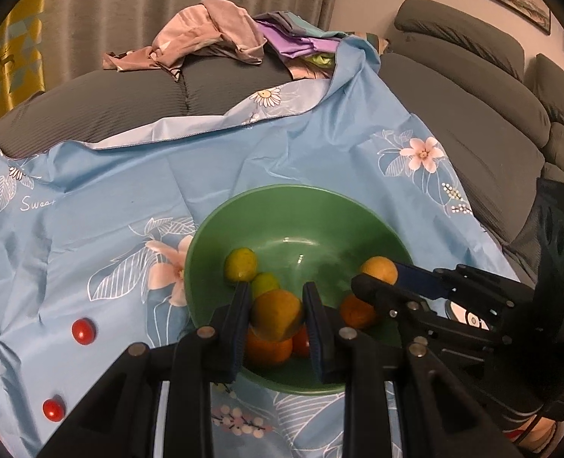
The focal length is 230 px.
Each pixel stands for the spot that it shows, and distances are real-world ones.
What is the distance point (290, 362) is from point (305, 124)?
46.1 centimetres

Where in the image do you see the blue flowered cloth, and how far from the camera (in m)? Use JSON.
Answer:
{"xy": [127, 180], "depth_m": 0.341}

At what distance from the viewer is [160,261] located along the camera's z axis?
0.213 metres

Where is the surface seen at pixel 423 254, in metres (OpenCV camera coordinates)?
(0.234, 0.042, 0.331)

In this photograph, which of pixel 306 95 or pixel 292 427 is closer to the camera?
pixel 292 427

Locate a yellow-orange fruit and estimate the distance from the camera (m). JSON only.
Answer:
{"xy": [275, 315], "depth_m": 0.099}

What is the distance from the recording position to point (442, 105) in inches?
19.11

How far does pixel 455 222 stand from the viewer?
1.266ft

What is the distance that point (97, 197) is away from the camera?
0.992 ft

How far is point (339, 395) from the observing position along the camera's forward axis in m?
0.174

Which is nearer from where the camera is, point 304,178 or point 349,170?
point 304,178

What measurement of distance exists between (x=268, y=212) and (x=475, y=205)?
56.7cm

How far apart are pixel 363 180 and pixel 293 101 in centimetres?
23.4

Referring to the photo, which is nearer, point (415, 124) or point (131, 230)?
point (131, 230)

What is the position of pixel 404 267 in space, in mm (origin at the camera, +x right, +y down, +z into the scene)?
(87, 27, 147)

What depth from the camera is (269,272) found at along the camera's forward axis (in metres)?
0.256

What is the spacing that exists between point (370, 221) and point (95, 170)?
0.478 meters

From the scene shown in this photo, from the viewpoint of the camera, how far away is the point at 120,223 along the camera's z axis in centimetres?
27.3

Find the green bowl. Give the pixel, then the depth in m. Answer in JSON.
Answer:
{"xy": [298, 199], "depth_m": 0.258}

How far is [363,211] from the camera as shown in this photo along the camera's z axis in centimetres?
24.5
